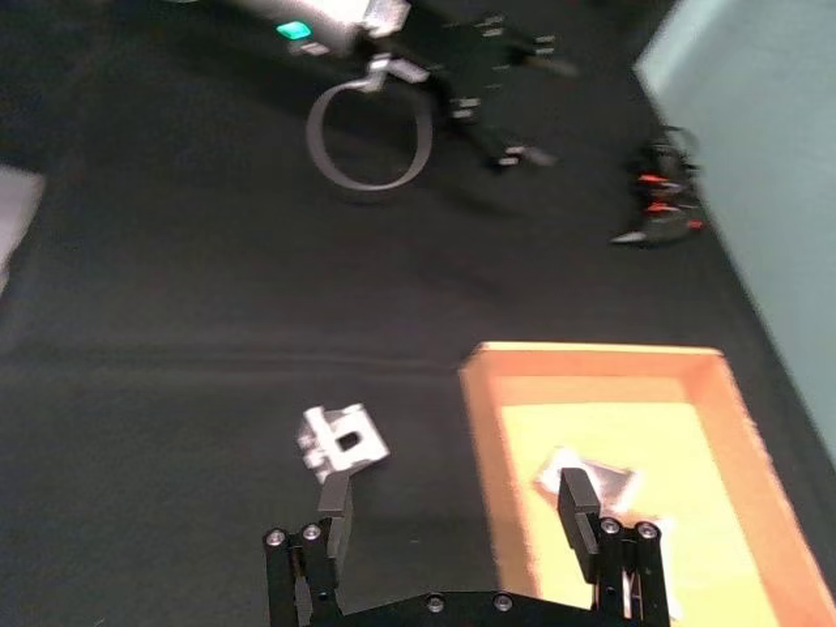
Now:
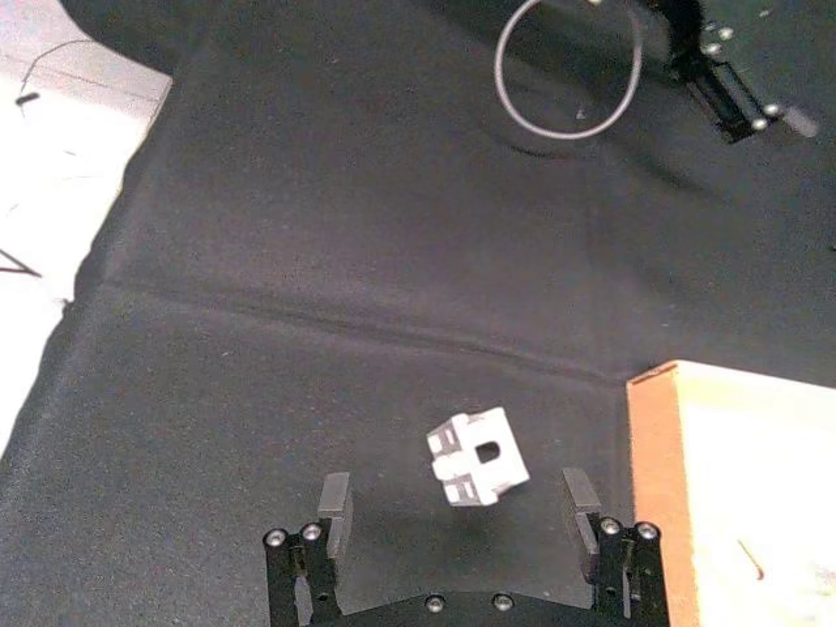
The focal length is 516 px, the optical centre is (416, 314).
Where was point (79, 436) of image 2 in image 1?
out of view
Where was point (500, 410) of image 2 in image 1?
[360, 406]
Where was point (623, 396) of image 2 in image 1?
[457, 380]
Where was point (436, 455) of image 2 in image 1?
[305, 450]
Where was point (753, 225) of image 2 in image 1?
[548, 234]
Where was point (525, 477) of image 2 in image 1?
[385, 454]
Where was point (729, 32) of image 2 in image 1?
[476, 100]
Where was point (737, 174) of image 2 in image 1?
[531, 197]
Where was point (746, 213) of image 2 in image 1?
[542, 225]
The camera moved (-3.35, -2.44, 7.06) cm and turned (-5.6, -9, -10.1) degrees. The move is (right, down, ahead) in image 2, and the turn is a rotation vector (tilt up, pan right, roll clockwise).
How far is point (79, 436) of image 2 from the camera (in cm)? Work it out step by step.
Match in image 1: out of view, so can't triangulate
Depth by eye: about 20.1 cm
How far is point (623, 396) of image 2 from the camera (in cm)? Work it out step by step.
Match in image 1: (457, 380)
Lens distortion: small
Corrected for the turn = (457, 380) rotated by (5.6, 9, 10.1) degrees = (531, 344)
Disparity in x = 531 - 623 = -92 px
Pixels from centre = 531 - 416 = 115 px
Depth = (focal length * move right - pixels from centre * move ahead) / disparity = (516 * (-3.35) - 115 * 7.06) / (-92) = (-1728.6 - 811.9) / (-92) = -2540.5 / (-92) = 27.6 cm
